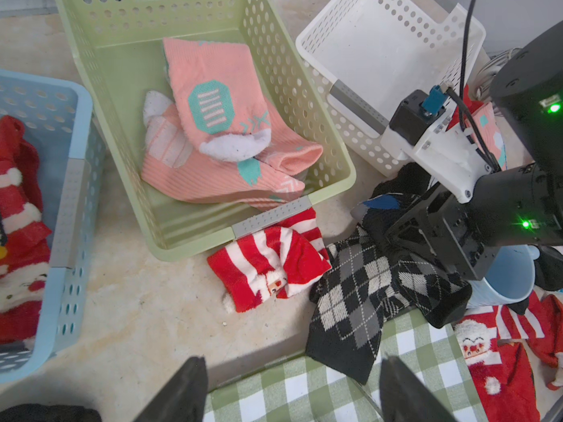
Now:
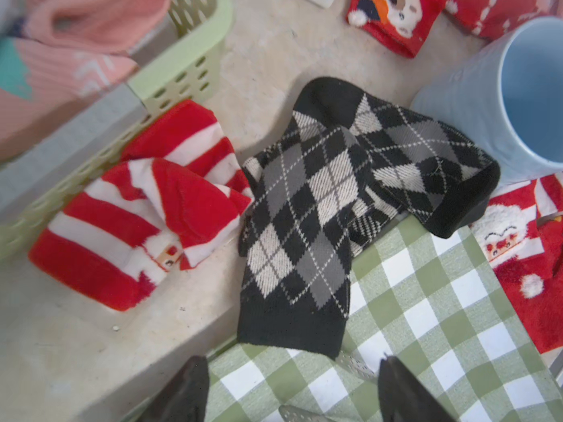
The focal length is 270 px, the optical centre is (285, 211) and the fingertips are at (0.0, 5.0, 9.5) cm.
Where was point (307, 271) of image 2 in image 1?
[356, 320]
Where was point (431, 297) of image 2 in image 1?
[424, 372]
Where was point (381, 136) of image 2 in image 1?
[405, 254]
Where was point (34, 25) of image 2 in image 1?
[273, 160]
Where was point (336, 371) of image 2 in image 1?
[354, 406]
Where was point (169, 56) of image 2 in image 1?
[327, 189]
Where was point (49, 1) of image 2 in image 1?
[282, 153]
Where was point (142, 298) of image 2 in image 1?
[251, 308]
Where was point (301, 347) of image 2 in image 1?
[343, 371]
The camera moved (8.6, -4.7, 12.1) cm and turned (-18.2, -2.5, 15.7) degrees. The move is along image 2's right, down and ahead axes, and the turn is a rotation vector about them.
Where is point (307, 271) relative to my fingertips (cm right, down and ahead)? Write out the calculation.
Match in image 1: (356, 320)
Lens distortion: small
With the camera's turn undone = (356, 320) rotated by (18.2, 2.5, -15.7) degrees = (378, 207)
Parallax in x = 378 - 307 = 71 px
Pixels from centre = 378 - 285 = 93 px
Depth = (focal length * move right - pixels from centre * move ahead) / parallax = (270 * 8.6 - 93 * 12.1) / 71 = (2322 - 1125.3) / 71 = 1196.7 / 71 = 16.9 cm
Right of the camera ~ 1.3 cm
Down from the camera ~ 3.5 cm
Offset = (right, down, depth) - fingertips = (1.3, 3.5, 16.9) - (0.0, 5.0, 9.5) = (1.3, -1.5, 7.4) cm
Between the fingers? no
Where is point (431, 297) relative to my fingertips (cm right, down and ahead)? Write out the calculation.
Match in image 1: (424, 372)
Lens distortion: small, but non-square pixels can throw off triangulation
Depth by eye ~ 22.4 cm
Right of the camera ~ 12.0 cm
Down from the camera ~ 6.7 cm
Offset = (right, down, depth) - fingertips = (12.0, 6.7, 22.4) - (0.0, 5.0, 9.5) = (12.0, 1.7, 12.9) cm
Between the fingers? no
